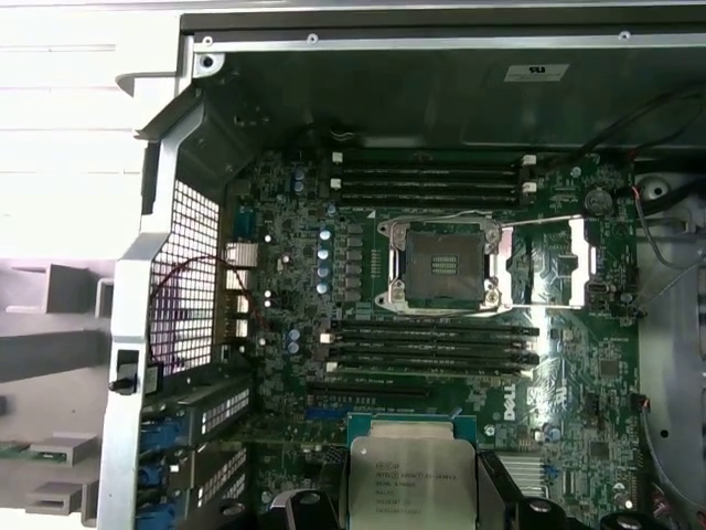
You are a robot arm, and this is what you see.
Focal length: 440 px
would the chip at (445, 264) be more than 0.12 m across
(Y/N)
N
